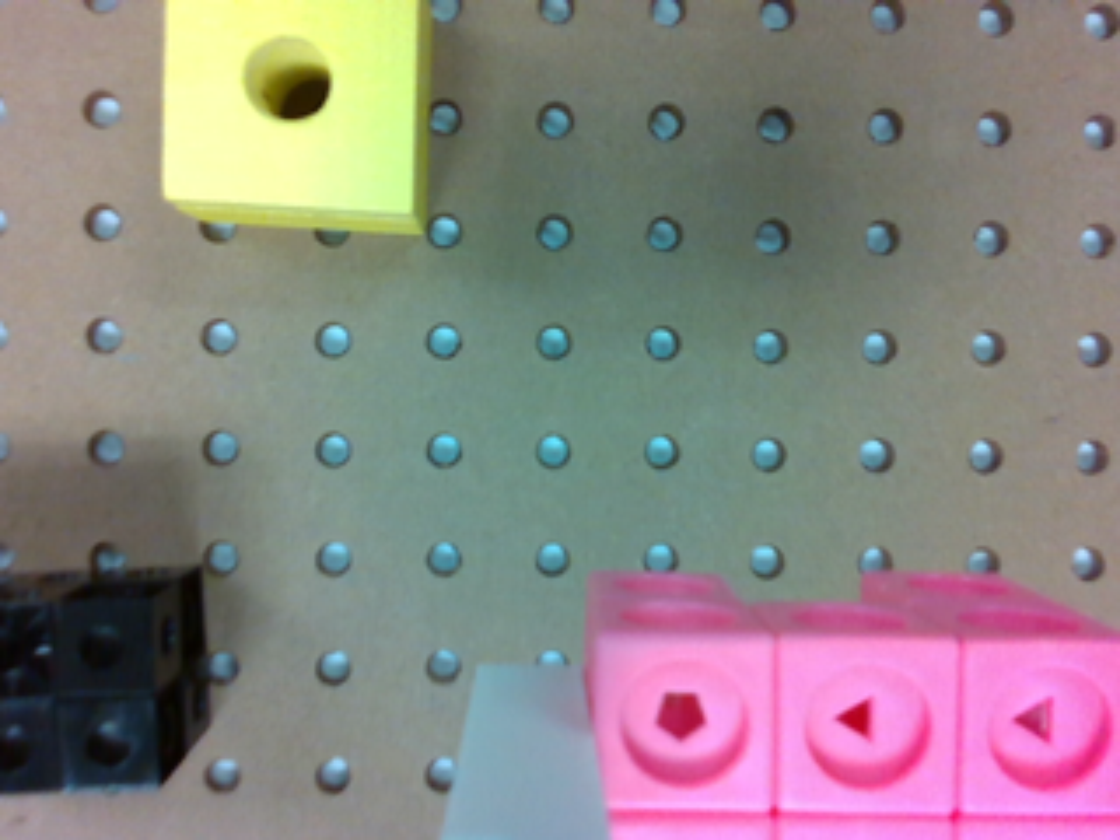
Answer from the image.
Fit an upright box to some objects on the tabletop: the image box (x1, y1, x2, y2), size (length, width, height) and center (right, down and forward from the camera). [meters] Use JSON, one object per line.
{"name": "black plastic block", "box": [56, 574, 182, 696], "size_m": [0.020, 0.020, 0.037], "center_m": [-0.088, 0.042, 0.229]}

